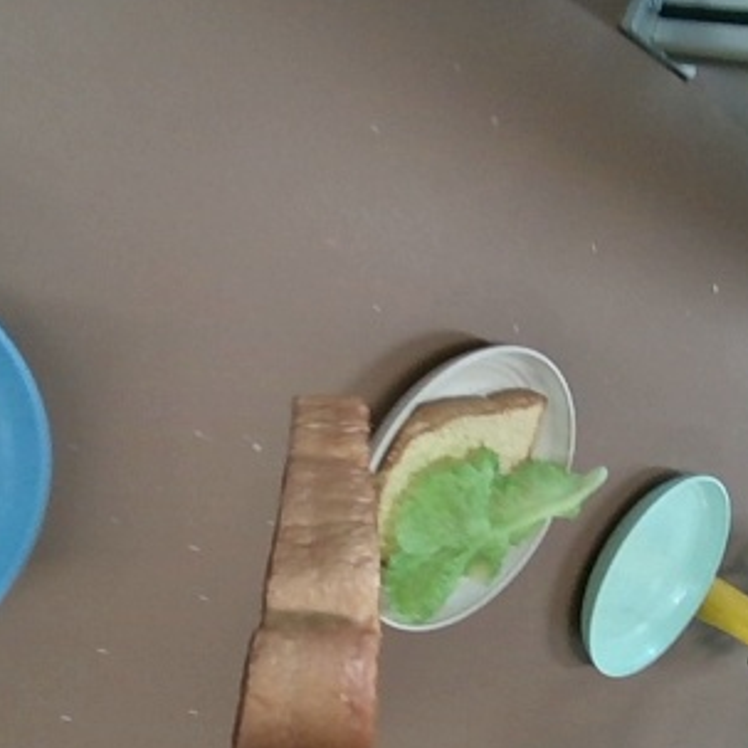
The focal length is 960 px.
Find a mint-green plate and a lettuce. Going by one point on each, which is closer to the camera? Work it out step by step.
Mint-green plate: pixel (655, 571), depth ≈ 87.8 cm
Lettuce: pixel (462, 514), depth ≈ 58.8 cm
Compare the depths: 58.8 < 87.8
Answer: lettuce
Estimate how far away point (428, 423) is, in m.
0.566
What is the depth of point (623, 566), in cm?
83.6
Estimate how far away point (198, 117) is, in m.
0.422
